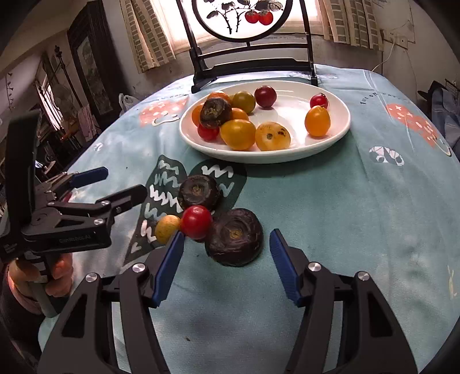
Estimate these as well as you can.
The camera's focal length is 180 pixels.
**Question:** What's the distance to the green-yellow tomato at [243, 101] from the camera position? Use mm.
**Answer:** roughly 254 millimetres

**Question:** What's the distance to the white oval ceramic plate at [330, 143] from the camera position? Use mm.
**Answer:** roughly 152 millimetres

**Question:** What's the distance to the spotted yellow tomato at [272, 135] from the camera position? Use mm.
**Answer:** roughly 171 millimetres

**Question:** What's the distance to the dark brown wrinkled round fruit at [198, 191] from the camera position? Use mm.
**Answer:** roughly 170 millimetres

**Question:** What's the distance to the light-blue printed tablecloth at [359, 201] from the camera position? Use mm.
**Answer:** roughly 134 millimetres

**Question:** What's the distance to the small yellow fruit at [167, 228] from the camera position? Use mm.
**Answer:** roughly 143 millimetres

**Question:** Tell me the distance from the viewpoint to the black-framed round painted screen at [250, 61]. Use mm.
**Answer:** roughly 414 millimetres

